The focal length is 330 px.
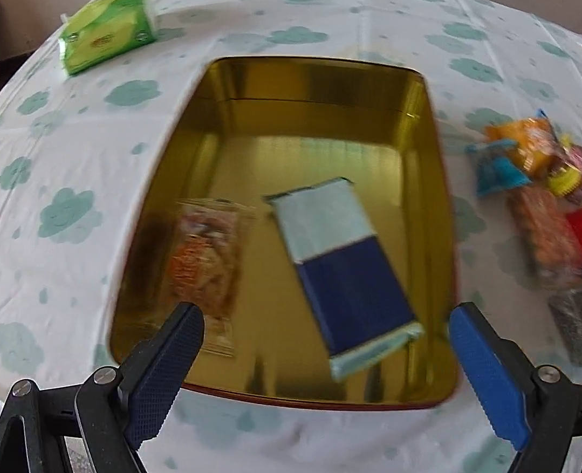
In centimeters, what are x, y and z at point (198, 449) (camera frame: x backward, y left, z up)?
(-16.4, 5.9, -12.8)

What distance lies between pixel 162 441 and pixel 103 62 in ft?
1.38

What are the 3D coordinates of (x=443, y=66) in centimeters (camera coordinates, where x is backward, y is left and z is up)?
(-30.1, -16.4, 18.6)

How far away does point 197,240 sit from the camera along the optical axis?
19.7 centimetres

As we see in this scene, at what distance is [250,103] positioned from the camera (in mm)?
278

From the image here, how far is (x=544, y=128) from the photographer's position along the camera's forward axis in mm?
213

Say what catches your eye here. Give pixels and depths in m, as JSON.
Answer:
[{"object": "blue-and-white packet", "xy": [340, 257], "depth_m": 0.194}, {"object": "green tissue pack", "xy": [108, 28], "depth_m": 0.307}]

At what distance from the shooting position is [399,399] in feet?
0.56

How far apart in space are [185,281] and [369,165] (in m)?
0.16

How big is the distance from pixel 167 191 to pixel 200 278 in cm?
6.4

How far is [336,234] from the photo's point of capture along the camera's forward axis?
0.20 meters

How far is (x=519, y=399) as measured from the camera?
2.31 inches

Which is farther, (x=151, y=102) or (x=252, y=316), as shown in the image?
(x=151, y=102)

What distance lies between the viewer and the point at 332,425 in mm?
169

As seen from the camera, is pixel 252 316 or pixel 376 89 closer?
pixel 252 316

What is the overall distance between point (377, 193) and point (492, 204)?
95 millimetres

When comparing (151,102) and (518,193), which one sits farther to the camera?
(151,102)

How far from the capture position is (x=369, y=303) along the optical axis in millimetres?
181
